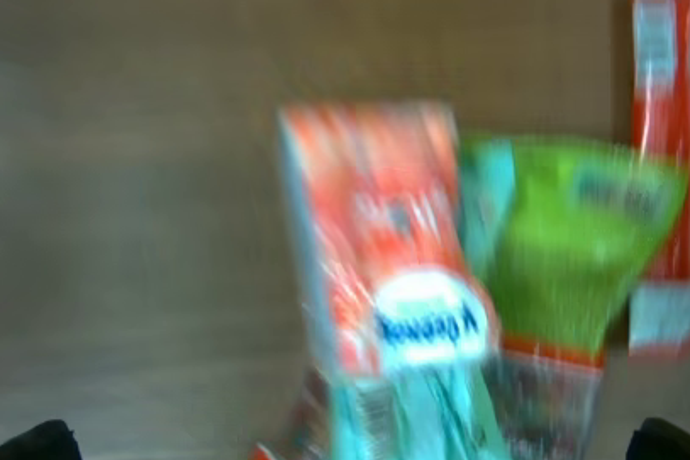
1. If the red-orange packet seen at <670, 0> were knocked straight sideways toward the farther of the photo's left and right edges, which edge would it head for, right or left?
left
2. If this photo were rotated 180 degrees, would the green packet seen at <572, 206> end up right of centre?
no
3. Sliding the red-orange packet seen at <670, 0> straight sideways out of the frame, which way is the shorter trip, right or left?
right
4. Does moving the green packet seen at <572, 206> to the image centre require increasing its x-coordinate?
no
